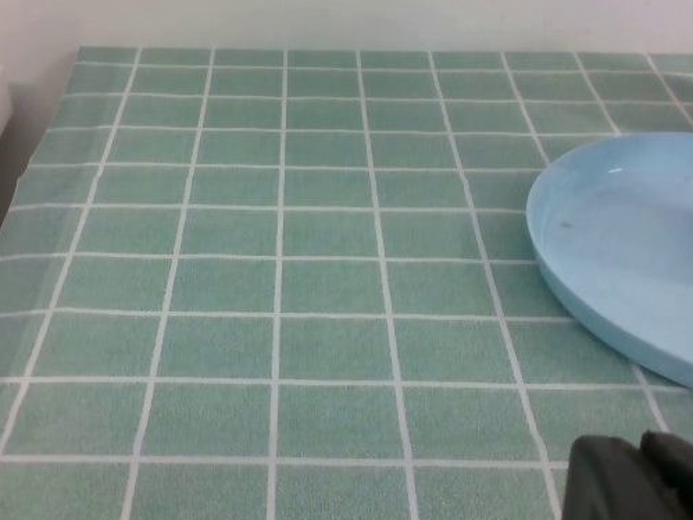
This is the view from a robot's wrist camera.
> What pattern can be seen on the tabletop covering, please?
A grid of white lines
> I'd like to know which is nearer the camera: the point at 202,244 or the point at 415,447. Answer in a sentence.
The point at 415,447 is closer.
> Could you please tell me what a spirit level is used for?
A spirit level is used to check whether a surface is perfectly horizontal or vertical.
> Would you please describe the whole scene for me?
The photo looks across a flat surface, with a pale wall or backdrop behind it. A round, plate-like object is partly in view at the right edge, and dark gripper parts show in the lower right corner. The rest of the surface is mostly empty.
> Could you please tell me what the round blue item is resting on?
The round blue item is resting on a green surface with white lines.
